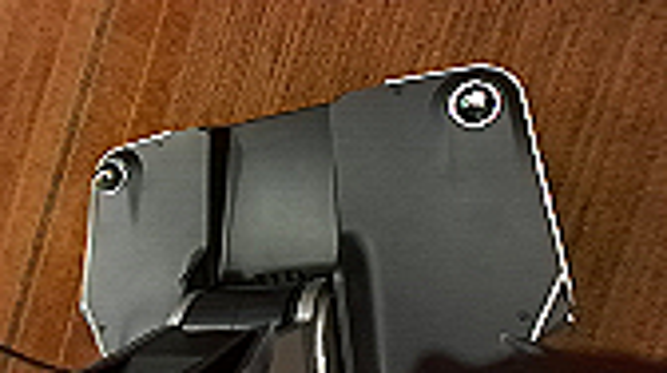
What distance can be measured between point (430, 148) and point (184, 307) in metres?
0.33

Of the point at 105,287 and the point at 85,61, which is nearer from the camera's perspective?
the point at 105,287

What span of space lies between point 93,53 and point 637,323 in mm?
1335

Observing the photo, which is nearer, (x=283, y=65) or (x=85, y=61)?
(x=283, y=65)

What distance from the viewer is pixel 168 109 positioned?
2.849 ft

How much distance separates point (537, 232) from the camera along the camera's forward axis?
0.39 m

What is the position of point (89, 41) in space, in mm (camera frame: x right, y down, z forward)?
(-651, -389, 960)

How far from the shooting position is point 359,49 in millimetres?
744

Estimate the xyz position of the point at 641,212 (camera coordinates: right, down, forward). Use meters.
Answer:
(0.521, 0.044, 0.604)

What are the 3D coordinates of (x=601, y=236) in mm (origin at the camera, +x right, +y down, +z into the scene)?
(463, 86, 617)

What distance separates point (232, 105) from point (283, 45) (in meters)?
0.18

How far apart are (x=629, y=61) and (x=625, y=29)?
0.187ft

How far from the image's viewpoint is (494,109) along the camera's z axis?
407 millimetres

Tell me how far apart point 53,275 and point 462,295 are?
102.9 centimetres

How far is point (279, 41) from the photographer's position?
792 mm

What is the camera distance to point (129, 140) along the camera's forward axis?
35.27 inches

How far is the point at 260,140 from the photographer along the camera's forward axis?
0.52 m

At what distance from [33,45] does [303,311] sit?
118.0 cm

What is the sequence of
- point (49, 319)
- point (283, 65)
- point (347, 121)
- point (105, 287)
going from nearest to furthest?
point (347, 121)
point (105, 287)
point (283, 65)
point (49, 319)

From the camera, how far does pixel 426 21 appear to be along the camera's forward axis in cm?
71.2

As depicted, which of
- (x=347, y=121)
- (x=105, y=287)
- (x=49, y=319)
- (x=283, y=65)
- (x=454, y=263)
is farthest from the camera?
(x=49, y=319)

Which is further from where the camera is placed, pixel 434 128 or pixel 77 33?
pixel 77 33

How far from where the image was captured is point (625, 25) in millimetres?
621
